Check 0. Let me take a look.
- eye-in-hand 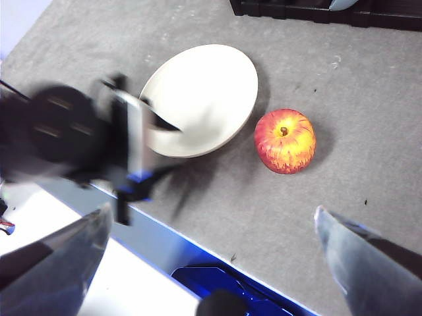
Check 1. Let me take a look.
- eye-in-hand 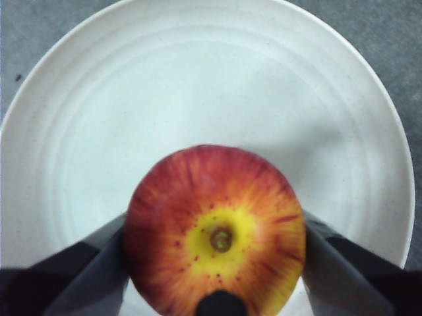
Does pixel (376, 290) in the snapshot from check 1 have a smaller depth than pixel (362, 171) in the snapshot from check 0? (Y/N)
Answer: Y
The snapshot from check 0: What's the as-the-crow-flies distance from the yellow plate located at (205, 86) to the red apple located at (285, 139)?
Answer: 20.9 cm
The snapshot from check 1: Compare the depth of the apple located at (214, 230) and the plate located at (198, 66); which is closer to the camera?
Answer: the apple
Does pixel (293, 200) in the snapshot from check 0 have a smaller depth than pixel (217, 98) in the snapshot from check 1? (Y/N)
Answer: N
